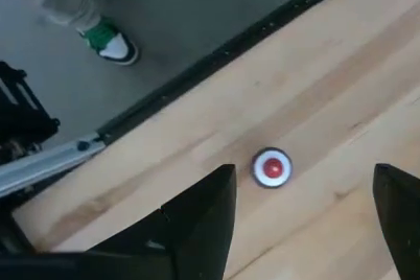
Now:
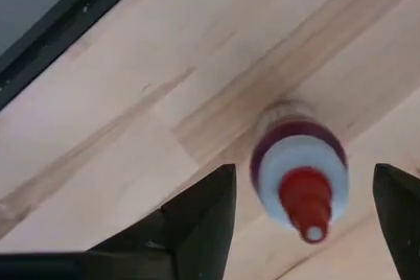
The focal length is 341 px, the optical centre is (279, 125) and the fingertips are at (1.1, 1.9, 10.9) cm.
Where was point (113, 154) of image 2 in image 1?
[165, 175]
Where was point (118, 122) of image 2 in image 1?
[171, 157]
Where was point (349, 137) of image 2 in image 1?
[298, 173]
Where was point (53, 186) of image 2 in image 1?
[127, 192]
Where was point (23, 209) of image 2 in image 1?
[106, 205]
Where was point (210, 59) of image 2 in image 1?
[227, 126]
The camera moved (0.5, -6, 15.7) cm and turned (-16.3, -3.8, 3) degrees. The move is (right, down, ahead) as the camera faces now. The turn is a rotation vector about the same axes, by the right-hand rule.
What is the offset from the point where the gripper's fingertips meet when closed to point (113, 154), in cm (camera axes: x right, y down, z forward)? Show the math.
Same point in image 1: (165, 175)
Lens distortion: small
With the camera's turn undone = (165, 175) rotated by (16.3, 3.8, -3) degrees = (190, 83)
Disparity in x = 190 - 113 = 77 px
Pixels from centre = 190 - 279 = -89 px
Depth = (focal length * move right - pixels from centre * move ahead) / disparity = (341 * 0.5 - (-89) * 15.7) / 77 = (170.5 - (-1397.3)) / 77 = 1567.8 / 77 = 20.4 cm
Right of the camera = (x - centre x) * depth / focal length = (113 - 279) * 20.4 / 341 = -9.9 cm
Down from the camera = (y - centre y) * depth / focal length = (154 - 125) * 20.4 / 341 = 1.7 cm
Offset = (right, down, depth) - fingertips = (-9.9, 1.7, 20.4) - (1.1, 1.9, 10.9) = (-11.0, -0.2, 9.5) cm
Would closing now pinch that exact spot? no
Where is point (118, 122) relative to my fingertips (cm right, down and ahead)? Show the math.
Same point in image 1: (171, 157)
Lens distortion: small
With the camera's turn undone = (171, 157) rotated by (16.3, 3.8, -3) degrees = (194, 64)
Disparity in x = 194 - 118 = 76 px
Pixels from centre = 194 - 279 = -85 px
Depth = (focal length * move right - pixels from centre * move ahead) / disparity = (341 * 0.5 - (-85) * 15.7) / 76 = (170.5 - (-1334.5)) / 76 = 1505 / 76 = 19.8 cm
Right of the camera = (x - centre x) * depth / focal length = (118 - 279) * 19.8 / 341 = -9.3 cm
Down from the camera = (y - centre y) * depth / focal length = (122 - 125) * 19.8 / 341 = -0.2 cm
Offset = (right, down, depth) - fingertips = (-9.3, -0.2, 19.8) - (1.1, 1.9, 10.9) = (-10.4, -2.1, 8.9) cm
Would closing now pinch that exact spot? no
